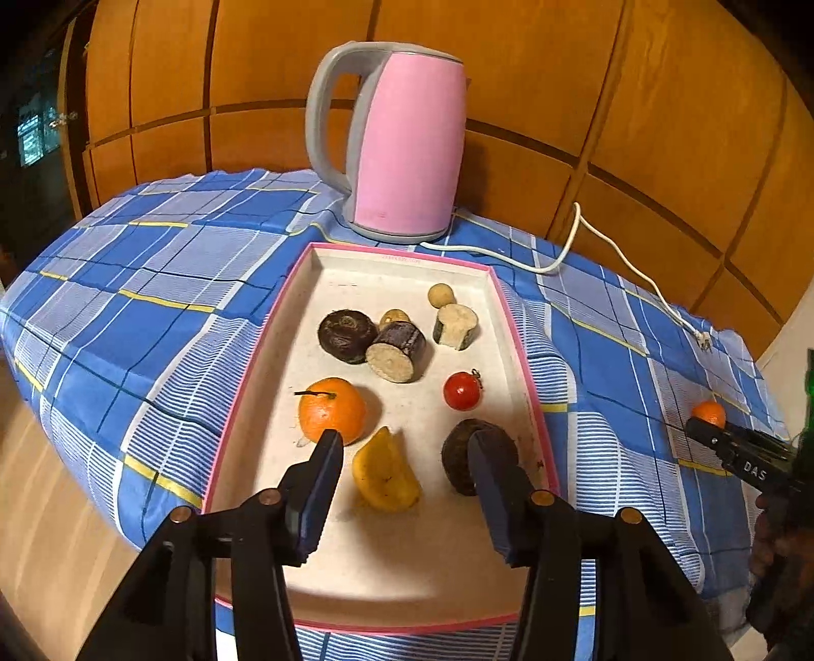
Question: If the picture were flipped upside down, would the pink kettle be below the yellow wedge?
A: yes B: no
Answer: A

Question: Reading the picture downward from its upper edge, which comes last, the pink kettle or the small red tomato at (462,390)?
A: the small red tomato B: the pink kettle
Answer: A

Question: If the camera were focused on the pink kettle, would switching to the yellow wedge mean focusing farther away?
A: yes B: no
Answer: B

Question: Reading the image from its top edge downward, does the cut dark-skinned chunk at (397,351) come before the yellow wedge?
A: yes B: no
Answer: A

